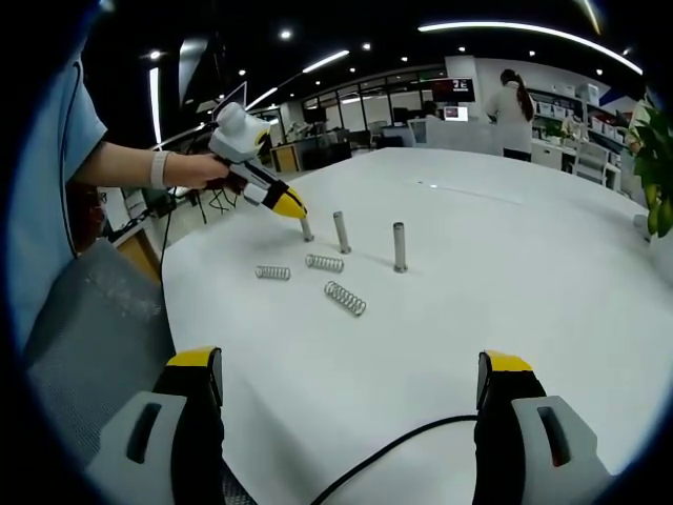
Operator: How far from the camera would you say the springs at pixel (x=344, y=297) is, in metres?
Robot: Looks like 0.224 metres.
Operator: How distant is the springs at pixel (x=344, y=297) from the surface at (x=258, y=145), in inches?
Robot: It's about 9.4 inches.
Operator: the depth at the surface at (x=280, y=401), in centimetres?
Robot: Roughly 14.6 centimetres from the viewpoint.
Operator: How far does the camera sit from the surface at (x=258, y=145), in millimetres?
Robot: Somewhere near 273 millimetres.
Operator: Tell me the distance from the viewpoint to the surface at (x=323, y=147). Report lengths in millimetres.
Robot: That's 4588 millimetres.
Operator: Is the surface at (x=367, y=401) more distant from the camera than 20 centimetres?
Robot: nope
